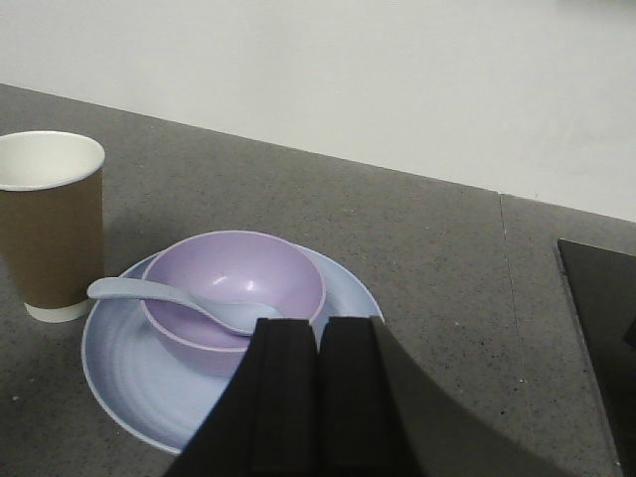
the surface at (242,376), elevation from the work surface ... 22.2 centimeters
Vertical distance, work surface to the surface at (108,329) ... 1.7 centimeters
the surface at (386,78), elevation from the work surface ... 12.3 centimeters
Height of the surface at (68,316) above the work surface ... 0.0 centimeters
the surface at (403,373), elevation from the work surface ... 22.7 centimeters
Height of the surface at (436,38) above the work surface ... 18.0 centimeters
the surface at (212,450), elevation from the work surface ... 22.9 centimeters
